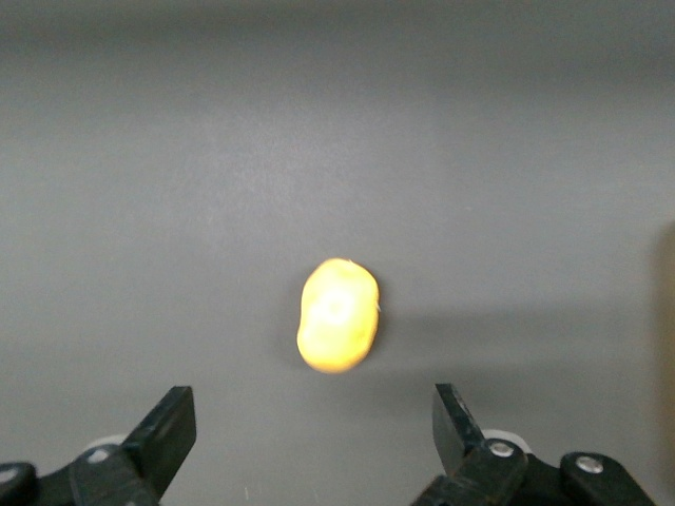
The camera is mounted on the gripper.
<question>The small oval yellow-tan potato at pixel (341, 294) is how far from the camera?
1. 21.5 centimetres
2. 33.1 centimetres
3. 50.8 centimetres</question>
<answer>2. 33.1 centimetres</answer>
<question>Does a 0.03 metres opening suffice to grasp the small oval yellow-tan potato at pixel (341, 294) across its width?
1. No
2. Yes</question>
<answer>1. No</answer>
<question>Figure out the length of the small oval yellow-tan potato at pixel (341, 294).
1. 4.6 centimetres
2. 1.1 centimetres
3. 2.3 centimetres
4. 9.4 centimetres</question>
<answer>4. 9.4 centimetres</answer>
